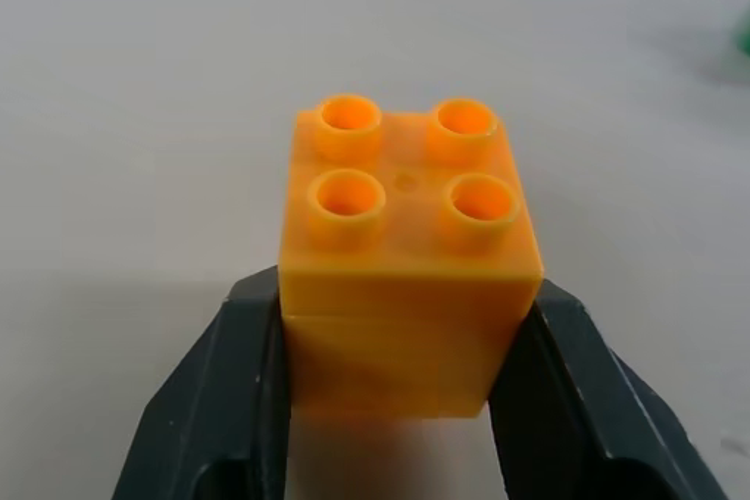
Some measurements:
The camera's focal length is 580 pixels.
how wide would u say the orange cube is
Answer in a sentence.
It measures about 0.031 m.
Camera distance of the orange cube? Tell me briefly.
Around 0.071 m.
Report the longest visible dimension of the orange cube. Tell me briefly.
Estimated 0.047 m.
